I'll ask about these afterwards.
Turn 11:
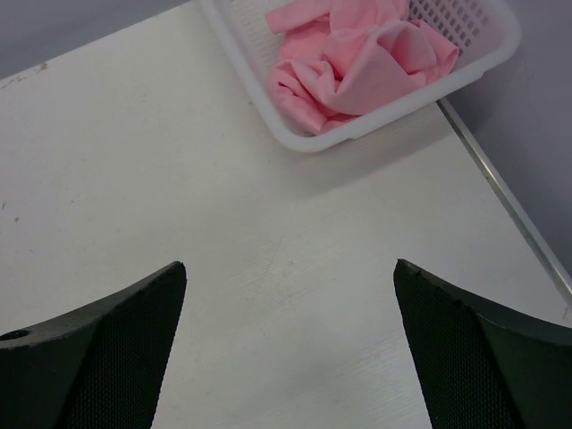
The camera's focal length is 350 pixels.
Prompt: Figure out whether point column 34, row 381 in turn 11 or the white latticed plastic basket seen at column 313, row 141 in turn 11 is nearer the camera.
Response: point column 34, row 381 in turn 11

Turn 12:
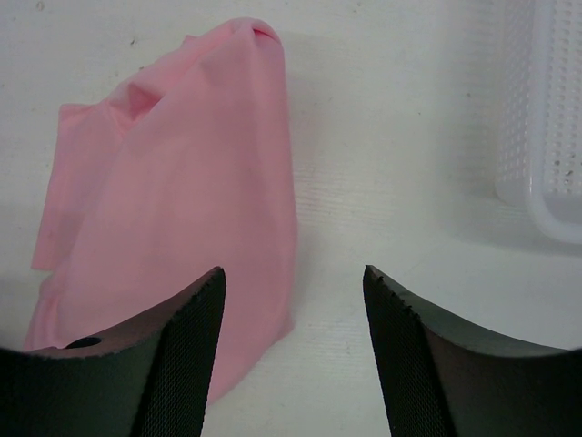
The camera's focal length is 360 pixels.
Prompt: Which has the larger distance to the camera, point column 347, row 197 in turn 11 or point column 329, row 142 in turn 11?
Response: point column 347, row 197 in turn 11

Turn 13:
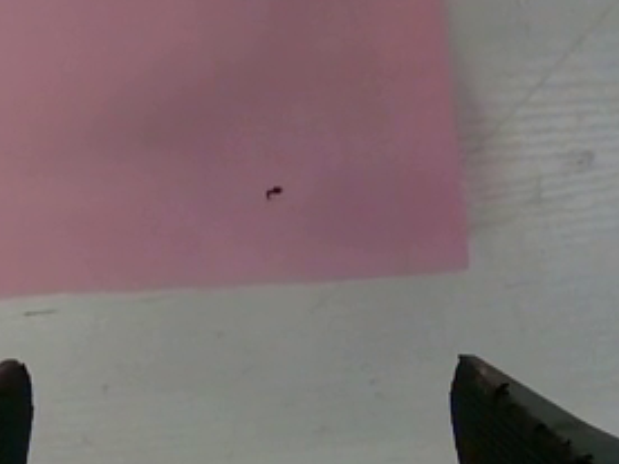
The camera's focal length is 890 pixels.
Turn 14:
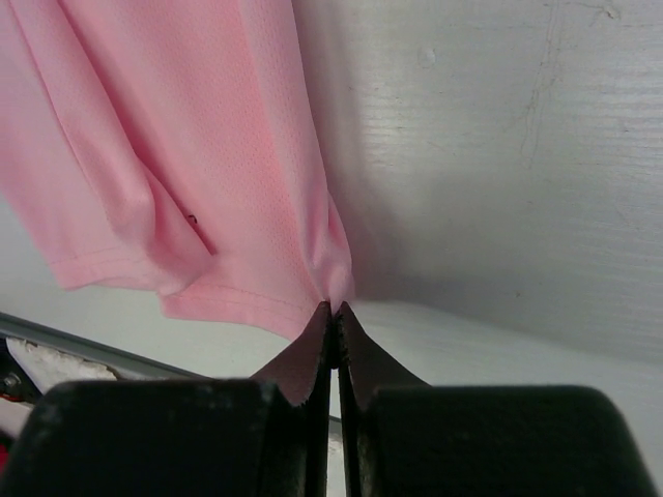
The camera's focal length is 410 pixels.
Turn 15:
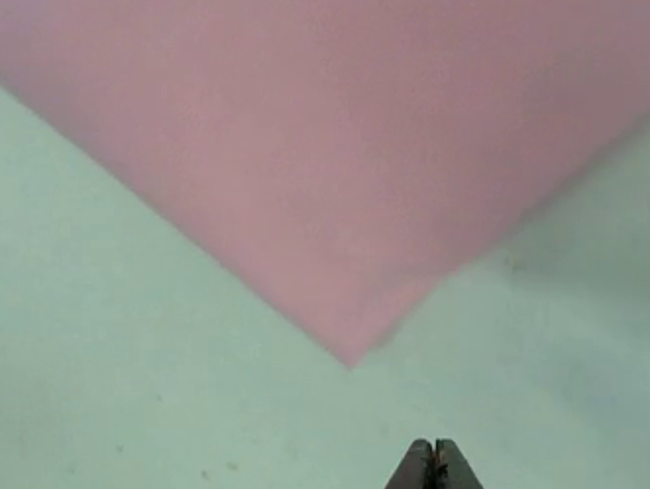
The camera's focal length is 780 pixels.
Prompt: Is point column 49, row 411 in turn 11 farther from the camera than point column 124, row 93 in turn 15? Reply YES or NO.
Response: NO

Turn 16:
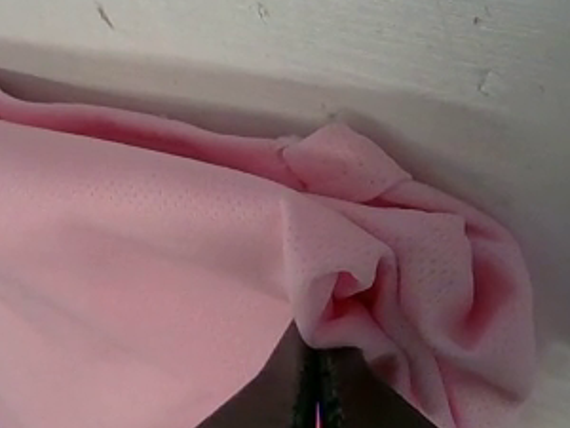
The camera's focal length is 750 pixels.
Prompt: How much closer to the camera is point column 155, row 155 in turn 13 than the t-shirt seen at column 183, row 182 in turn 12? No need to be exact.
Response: 64 millimeters

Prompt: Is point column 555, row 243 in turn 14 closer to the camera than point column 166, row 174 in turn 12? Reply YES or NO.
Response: YES

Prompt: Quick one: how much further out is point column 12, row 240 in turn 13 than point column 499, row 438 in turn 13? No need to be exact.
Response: 110 millimeters

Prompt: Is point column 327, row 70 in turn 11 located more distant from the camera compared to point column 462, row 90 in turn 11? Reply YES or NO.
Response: NO

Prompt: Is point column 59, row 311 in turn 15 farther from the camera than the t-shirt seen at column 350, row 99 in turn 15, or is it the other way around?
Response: point column 59, row 311 in turn 15

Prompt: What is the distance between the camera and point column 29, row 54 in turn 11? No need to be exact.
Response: 479 millimeters

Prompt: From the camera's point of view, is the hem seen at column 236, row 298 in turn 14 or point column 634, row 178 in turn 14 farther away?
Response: the hem seen at column 236, row 298 in turn 14

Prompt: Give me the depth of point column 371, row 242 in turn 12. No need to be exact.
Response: 353 millimeters

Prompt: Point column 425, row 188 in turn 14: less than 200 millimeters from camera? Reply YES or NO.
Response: YES

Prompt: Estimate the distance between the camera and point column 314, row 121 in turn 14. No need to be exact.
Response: 133 millimeters

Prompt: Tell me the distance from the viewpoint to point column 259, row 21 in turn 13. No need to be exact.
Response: 211 millimeters

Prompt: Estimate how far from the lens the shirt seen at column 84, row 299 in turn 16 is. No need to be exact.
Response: 182 millimeters

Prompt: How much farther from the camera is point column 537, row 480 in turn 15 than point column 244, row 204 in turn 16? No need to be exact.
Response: 55 millimeters

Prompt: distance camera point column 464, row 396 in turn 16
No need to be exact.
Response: 133 millimeters

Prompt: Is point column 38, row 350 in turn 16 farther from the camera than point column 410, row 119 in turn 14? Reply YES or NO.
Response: YES

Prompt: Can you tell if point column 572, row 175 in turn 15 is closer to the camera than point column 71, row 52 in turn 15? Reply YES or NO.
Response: YES

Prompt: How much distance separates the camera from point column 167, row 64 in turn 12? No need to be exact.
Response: 286 millimeters

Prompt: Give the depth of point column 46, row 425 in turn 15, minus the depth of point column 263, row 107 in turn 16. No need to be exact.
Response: 154 millimeters

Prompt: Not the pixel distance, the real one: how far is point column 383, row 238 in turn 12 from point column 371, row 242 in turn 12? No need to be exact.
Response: 13 millimeters

